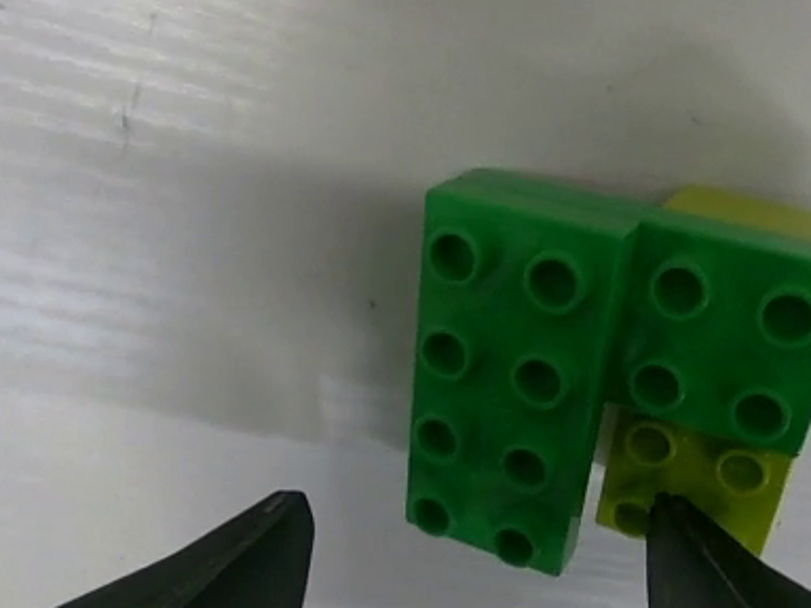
Fingertips to the dark green brick located at x=503, y=393: how far? A rough figure will do. Say it as you would aloud. three centimetres
From the jaws, how far left or right is the yellow-green brick located at x=704, y=484? A rough figure will do. Say it as you would aloud. right four centimetres
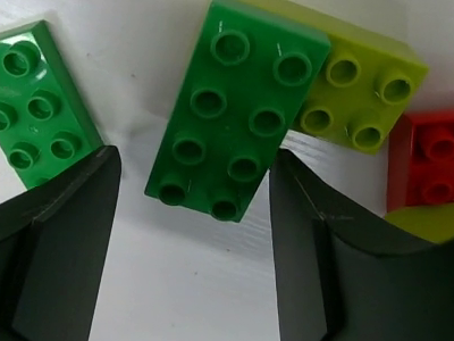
Fingertips to the dark green lego located at x=226, y=109: how far? A rough figure will do. Say it as you would aloud. four centimetres
From the jaws, how far left or right is the red lego located at x=452, y=156? A rough figure will do. Say it as you would aloud. right eight centimetres
